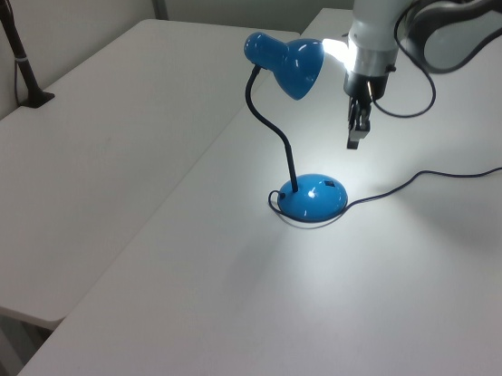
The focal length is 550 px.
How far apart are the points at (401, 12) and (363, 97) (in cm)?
16.1
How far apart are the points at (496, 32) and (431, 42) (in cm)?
9.3
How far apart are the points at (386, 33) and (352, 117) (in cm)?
18.1
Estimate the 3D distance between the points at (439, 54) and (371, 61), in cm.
13.7
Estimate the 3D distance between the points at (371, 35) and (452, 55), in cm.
14.4
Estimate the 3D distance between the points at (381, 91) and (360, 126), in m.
0.071
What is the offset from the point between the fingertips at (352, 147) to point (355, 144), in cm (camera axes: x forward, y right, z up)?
-2.1, 0.4, 0.5
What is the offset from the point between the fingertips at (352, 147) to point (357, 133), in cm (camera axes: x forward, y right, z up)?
-8.0, 0.1, 2.3
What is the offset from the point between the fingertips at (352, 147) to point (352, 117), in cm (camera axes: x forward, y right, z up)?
-6.5, -0.6, 5.3
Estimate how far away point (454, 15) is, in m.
0.776
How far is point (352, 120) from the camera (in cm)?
101.6
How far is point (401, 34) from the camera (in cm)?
89.9
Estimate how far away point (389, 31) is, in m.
0.873
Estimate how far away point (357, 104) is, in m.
0.976
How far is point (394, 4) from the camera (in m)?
0.843
